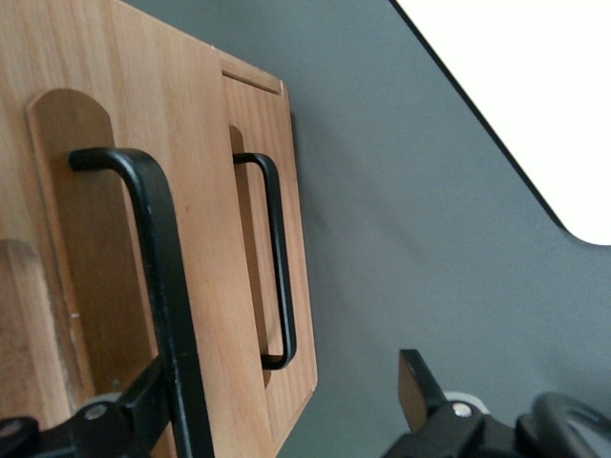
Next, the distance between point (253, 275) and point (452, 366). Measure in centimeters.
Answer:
23.7 centimeters.
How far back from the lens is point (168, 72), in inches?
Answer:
7.4 inches.
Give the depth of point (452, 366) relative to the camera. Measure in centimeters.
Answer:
37.9 centimeters.
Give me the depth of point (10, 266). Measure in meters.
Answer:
0.119 meters.
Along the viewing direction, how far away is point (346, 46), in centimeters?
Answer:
35.9 centimeters.
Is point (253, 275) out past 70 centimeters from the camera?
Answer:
No.
